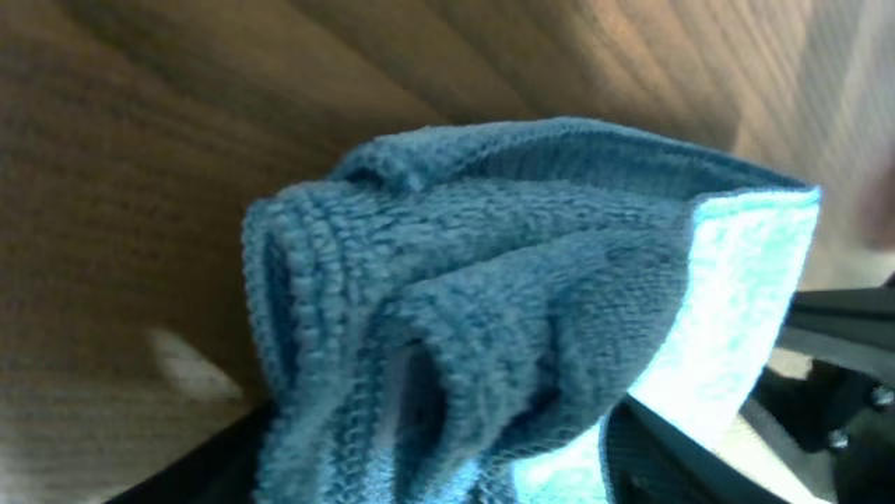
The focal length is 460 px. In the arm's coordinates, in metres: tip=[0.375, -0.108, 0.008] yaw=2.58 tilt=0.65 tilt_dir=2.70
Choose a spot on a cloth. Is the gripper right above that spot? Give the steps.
Cloth: at (541, 249)
Where the gripper would land: (446, 413)
Error right in the image ≈ 0.014 m
Error up in the image ≈ 0.036 m
Image right, in the arm's axes = (cos(yaw), sin(yaw)) = (cos(2.58), sin(2.58)) = (-0.846, 0.533)
Image up, in the arm's axes = (-sin(yaw), cos(yaw)) = (-0.533, -0.846)
Move = error right × image right + error up × image up = 0.014 × (-0.846, 0.533) + 0.036 × (-0.533, -0.846) = (-0.031, -0.023) m
New position = tip + move = (0.375, -0.108) + (-0.031, -0.023) = (0.344, -0.131) m
Distance to move = √((-0.031)² + (-0.023)²) = 0.039 m
Lined up (within 0.02 m)? 0.039 ≥ 0.02, so no
